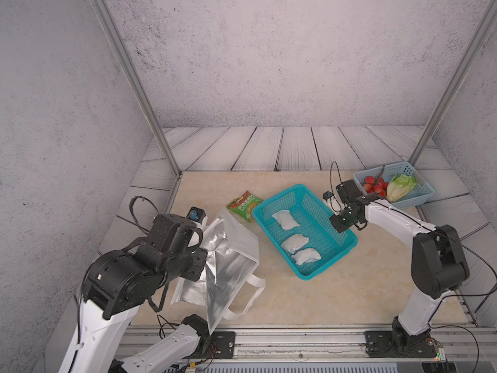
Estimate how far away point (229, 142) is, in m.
1.15
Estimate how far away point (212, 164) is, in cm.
124.4
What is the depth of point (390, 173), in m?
1.18
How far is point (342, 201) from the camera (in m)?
0.79
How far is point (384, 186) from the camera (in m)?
1.12
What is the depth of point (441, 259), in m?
0.52
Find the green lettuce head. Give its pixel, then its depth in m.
(400, 185), 1.086 m
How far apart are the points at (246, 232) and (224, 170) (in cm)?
50.9
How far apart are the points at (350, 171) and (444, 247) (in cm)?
74.5
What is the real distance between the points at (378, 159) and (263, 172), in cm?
58.1
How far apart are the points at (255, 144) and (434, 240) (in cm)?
83.3
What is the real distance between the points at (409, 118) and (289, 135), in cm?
52.1
